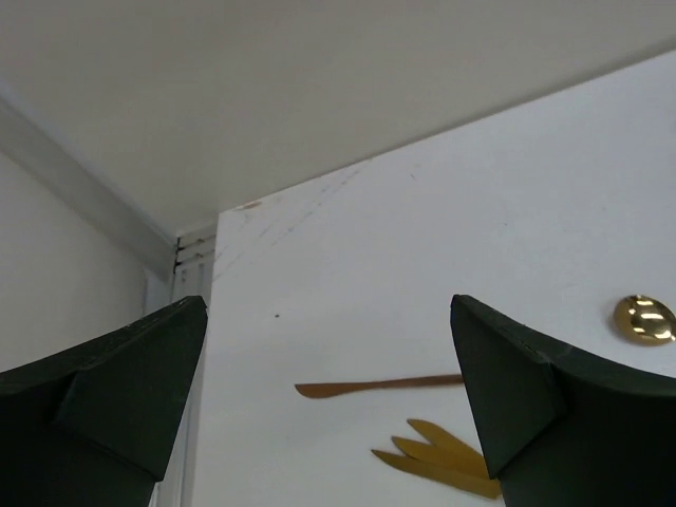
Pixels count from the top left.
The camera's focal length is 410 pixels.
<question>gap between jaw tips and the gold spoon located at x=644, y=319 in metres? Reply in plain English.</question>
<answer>The distance separating the gold spoon located at x=644, y=319 from the fingertips is 0.314 m.</answer>
